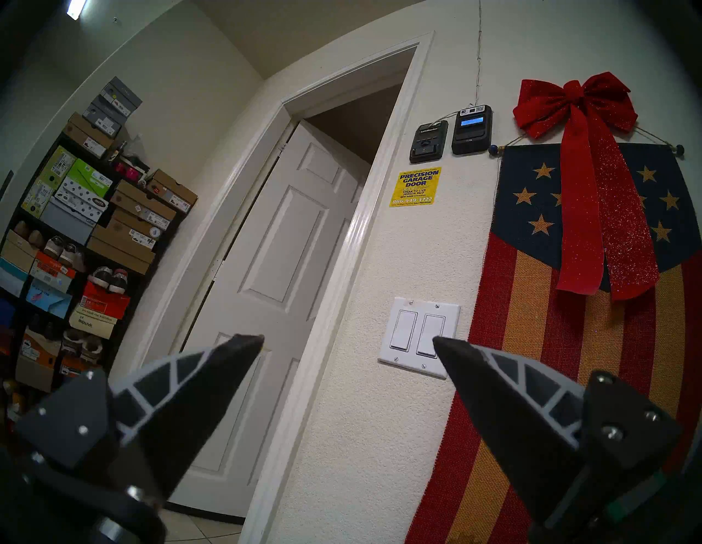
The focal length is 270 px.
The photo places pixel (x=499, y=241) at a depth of 0.407 meters.
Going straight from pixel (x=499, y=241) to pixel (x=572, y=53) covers 0.617 meters.
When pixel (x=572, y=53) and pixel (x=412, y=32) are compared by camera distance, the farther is pixel (x=412, y=32).
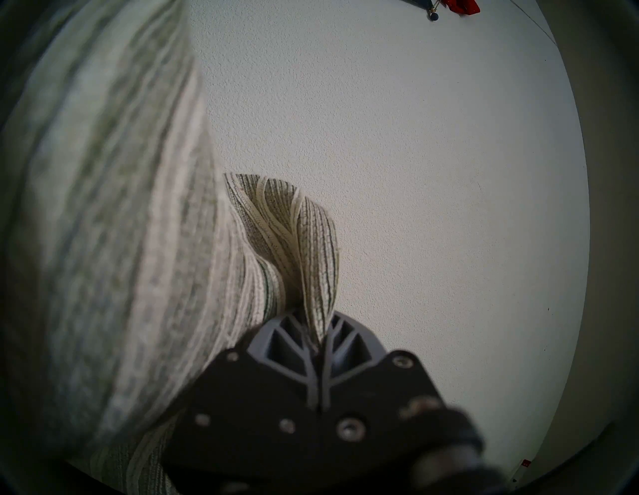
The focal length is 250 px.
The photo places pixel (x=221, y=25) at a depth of 0.311 meters.
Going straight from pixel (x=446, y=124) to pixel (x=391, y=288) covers 0.381 meters.
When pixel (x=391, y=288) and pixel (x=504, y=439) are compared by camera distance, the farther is pixel (x=504, y=439).
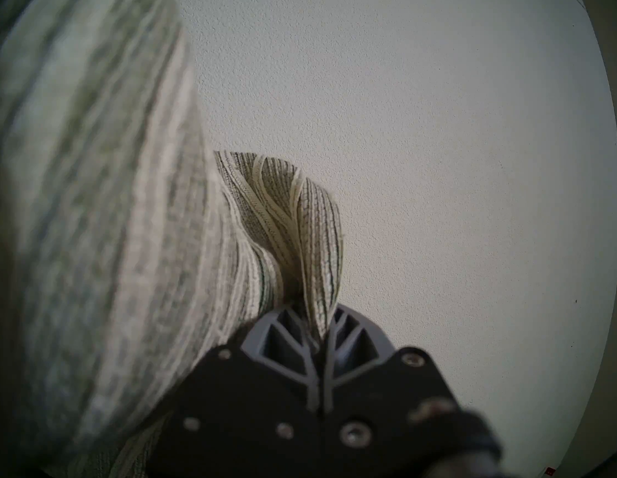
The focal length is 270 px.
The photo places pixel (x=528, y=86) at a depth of 0.562 meters.
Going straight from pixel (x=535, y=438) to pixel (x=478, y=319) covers 0.901 meters.
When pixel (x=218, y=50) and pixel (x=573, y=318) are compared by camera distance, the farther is pixel (x=573, y=318).
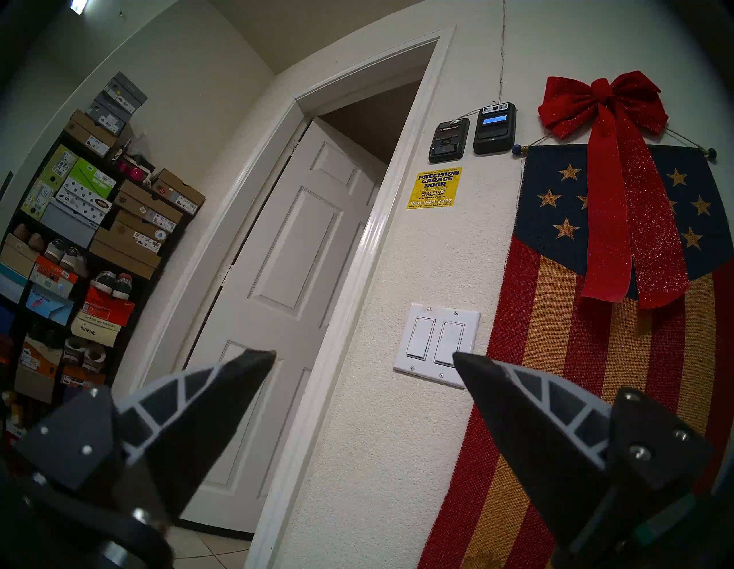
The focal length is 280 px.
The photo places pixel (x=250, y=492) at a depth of 1.039 meters.
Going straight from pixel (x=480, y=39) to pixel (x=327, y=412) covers 1.115 meters.
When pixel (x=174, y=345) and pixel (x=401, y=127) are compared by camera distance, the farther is pixel (x=401, y=127).
